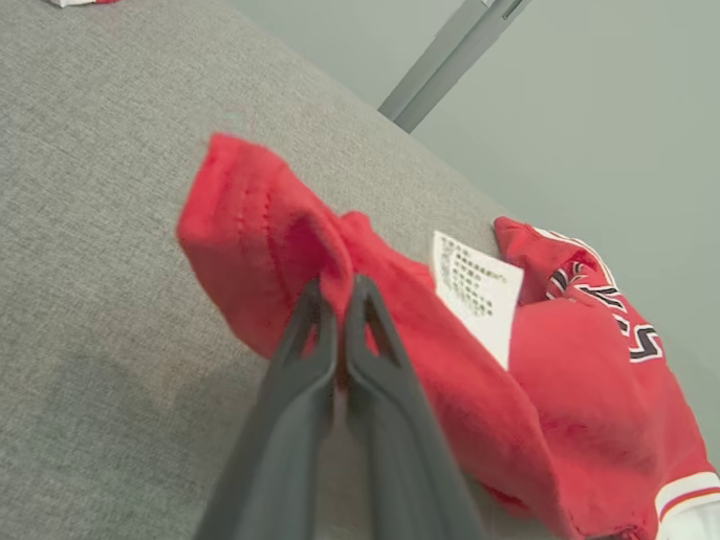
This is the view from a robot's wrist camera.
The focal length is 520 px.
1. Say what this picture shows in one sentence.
A gripper's two blurry jaws are holding part of a red garment with white trim and a white tag, above a grey surface.
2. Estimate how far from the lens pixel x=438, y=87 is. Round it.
Around 77 cm
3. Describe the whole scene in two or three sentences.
A red garment with white and black lettering lies bunched up on a grey, textured surface, with part of it lifted by a gripper. A white tag with printing on it sticks up from the fabric. Behind the surface is a plain pale grey-green backdrop with a grey strip running up it.
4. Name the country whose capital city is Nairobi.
Kenya
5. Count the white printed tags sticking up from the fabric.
There is one white printed tag.
